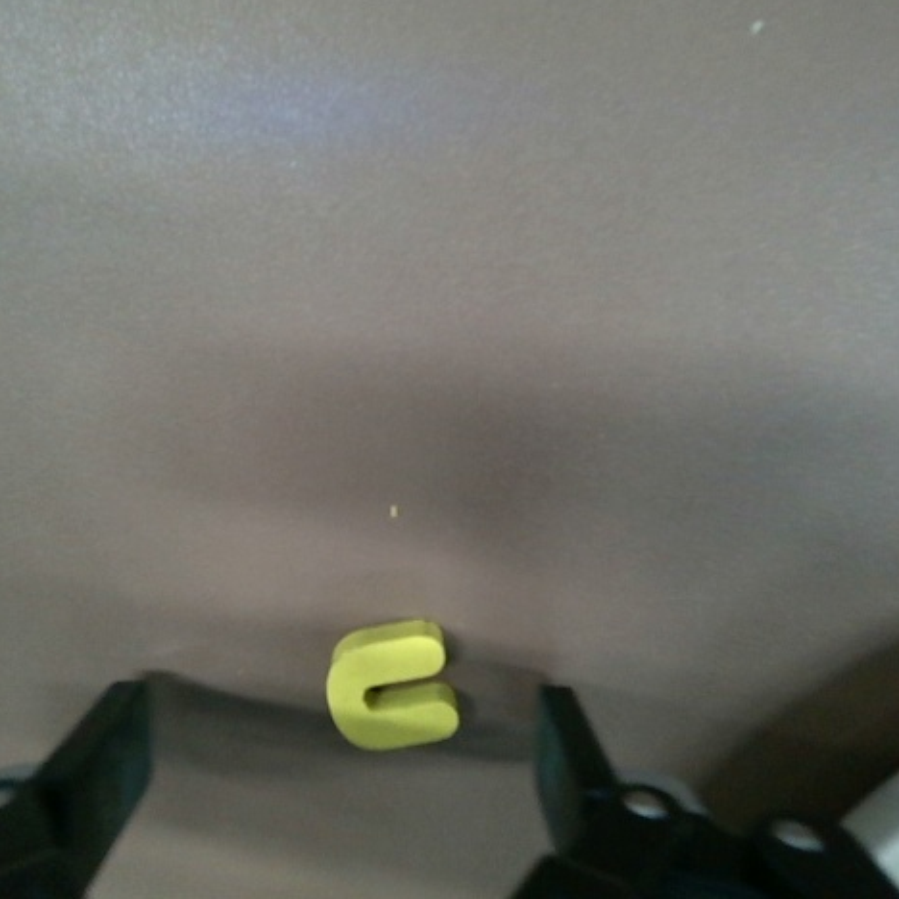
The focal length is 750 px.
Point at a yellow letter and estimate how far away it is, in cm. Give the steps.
Location: (390, 654)
Opposite edges: (377, 628), (400, 746)
Apparent span = √((400 − 377)² + (746 − 628)²) = 120 px
Real span ≈ 2.4 cm
Depth = focal length × real span / apparent span = 750 × 2.4 / 120 = 15.0 cm
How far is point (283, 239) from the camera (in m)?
0.132
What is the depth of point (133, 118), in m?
0.128
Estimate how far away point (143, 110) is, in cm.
12.8
